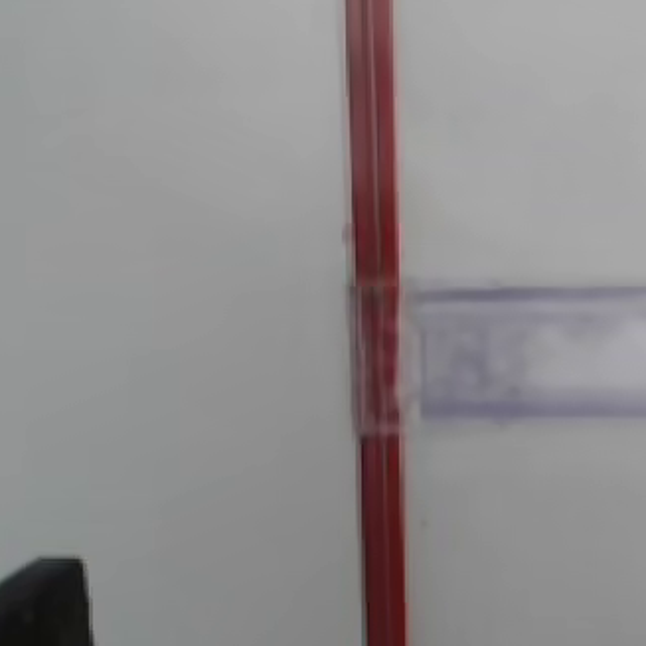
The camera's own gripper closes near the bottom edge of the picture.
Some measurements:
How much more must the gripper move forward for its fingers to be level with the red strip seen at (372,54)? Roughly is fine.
About 0.13 m.
